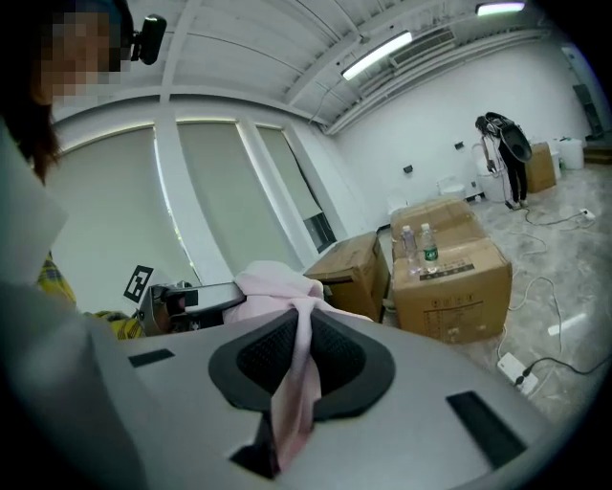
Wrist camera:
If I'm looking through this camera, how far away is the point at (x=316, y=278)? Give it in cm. The camera sees the point at (x=316, y=278) at a depth of 102.4 centimeters.
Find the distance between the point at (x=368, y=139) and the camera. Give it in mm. The distance from the camera to the point at (x=368, y=139) is 2540 millimeters.
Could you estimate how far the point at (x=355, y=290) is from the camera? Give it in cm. The point at (x=355, y=290) appears at a camera distance of 85.7 centimeters.
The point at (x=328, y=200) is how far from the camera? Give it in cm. Looking through the camera, the point at (x=328, y=200) is about 213.1 centimeters away.
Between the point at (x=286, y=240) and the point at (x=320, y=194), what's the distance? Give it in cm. Going straight from the point at (x=286, y=240) to the point at (x=320, y=194) covers 99.9 centimeters.
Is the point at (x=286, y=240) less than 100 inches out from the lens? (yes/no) yes
